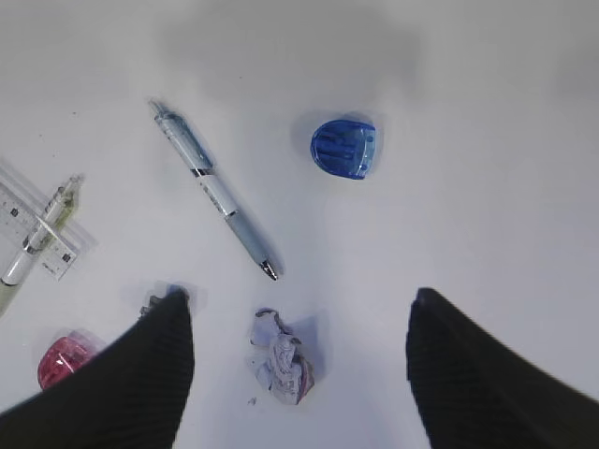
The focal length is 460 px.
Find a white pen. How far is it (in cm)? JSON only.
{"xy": [171, 122], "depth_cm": 31.3}
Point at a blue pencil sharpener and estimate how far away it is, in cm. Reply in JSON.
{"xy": [343, 144], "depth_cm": 29.5}
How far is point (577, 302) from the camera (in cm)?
30.1
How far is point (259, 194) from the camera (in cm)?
32.0
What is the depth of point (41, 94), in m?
0.331
